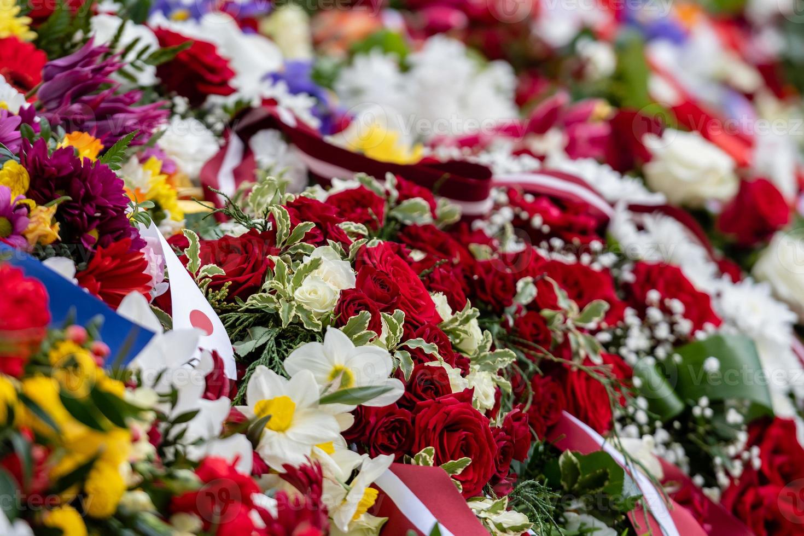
<question>Whats the length of the purple chrysanthemum seen at (94, 102)
Report lengths in centimeters. Leave out the unit.</question>
<answer>9.9</answer>
